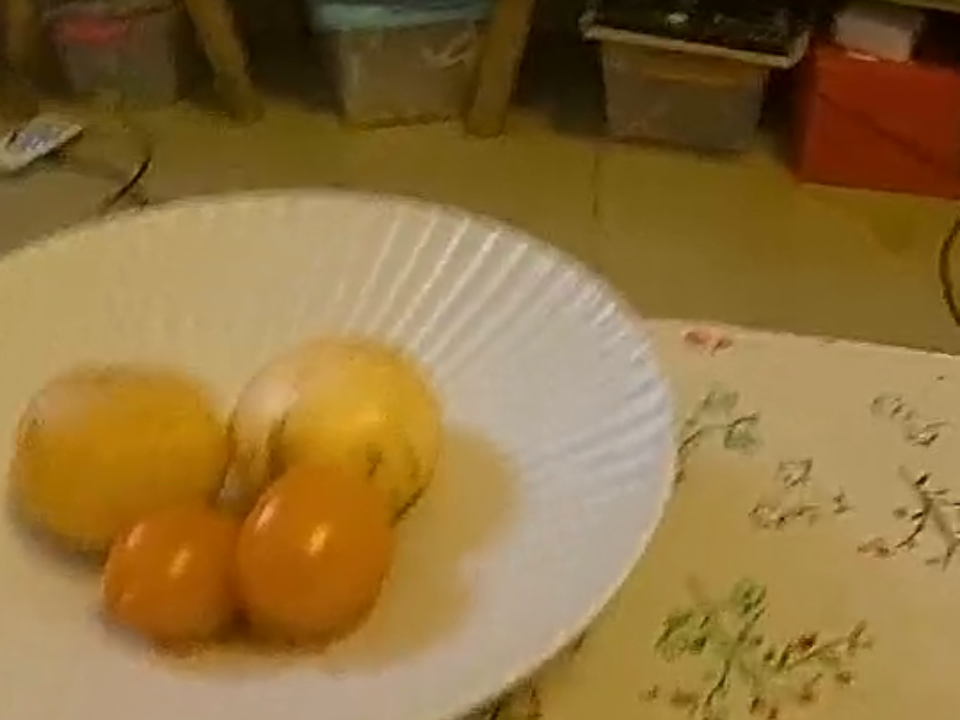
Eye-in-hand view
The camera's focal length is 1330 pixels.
If I'm facing the camera, should I look to my right or left of the orange fruit located at (313, 543) to find the yellow fruit located at (116, 447)?
right
To make the centring error on the yellow fruit located at (116, 447) worse, should the camera be rotated right or left?
right
To slide the orange fruit located at (313, 543) away from the centre of the photo, which side of it should I push, left or right?
right
